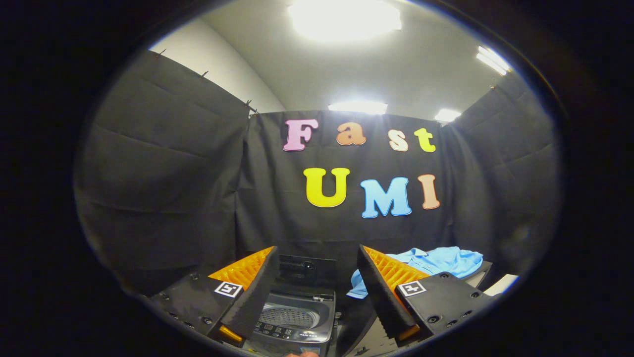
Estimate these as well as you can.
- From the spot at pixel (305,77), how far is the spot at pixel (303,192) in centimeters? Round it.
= 216
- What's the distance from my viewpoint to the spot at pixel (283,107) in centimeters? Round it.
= 272
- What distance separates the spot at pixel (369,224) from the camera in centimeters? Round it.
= 104
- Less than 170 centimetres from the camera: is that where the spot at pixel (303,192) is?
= yep
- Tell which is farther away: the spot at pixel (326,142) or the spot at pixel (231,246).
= spot at pixel (326,142)
